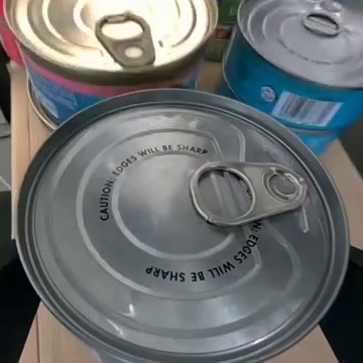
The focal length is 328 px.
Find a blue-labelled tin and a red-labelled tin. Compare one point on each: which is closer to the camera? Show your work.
Blue-labelled tin: pixel (316, 61), depth ≈ 15.5 cm
Red-labelled tin: pixel (110, 40), depth ≈ 12.1 cm
Comparison: 12.1 < 15.5
Answer: red-labelled tin
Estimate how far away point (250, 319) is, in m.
0.071
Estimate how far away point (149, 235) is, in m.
0.080
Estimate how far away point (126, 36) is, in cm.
12.5
